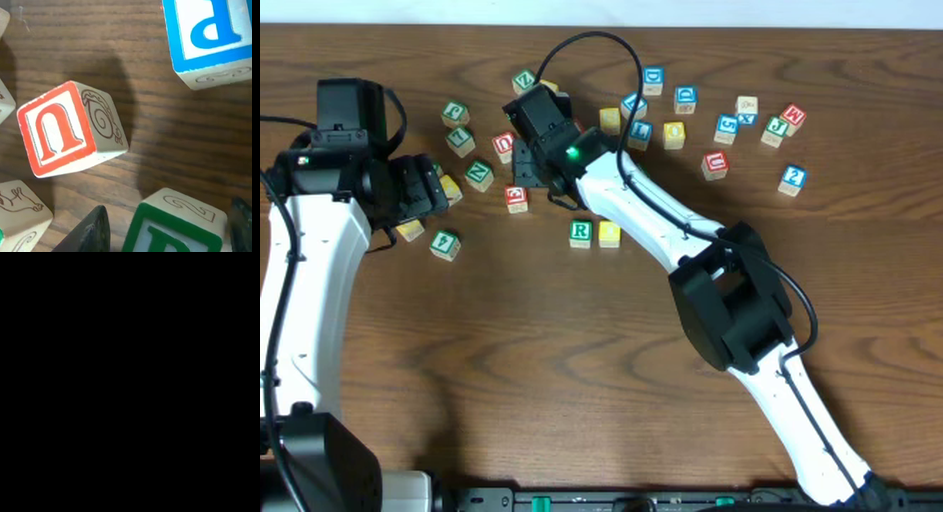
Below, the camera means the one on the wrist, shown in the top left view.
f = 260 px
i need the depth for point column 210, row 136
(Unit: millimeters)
~108mm
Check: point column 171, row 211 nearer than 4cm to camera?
nope
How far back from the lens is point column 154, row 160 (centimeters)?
~11.8cm
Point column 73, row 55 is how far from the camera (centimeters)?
~14.0cm
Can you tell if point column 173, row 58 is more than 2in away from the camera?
yep
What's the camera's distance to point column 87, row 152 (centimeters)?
~9.8cm
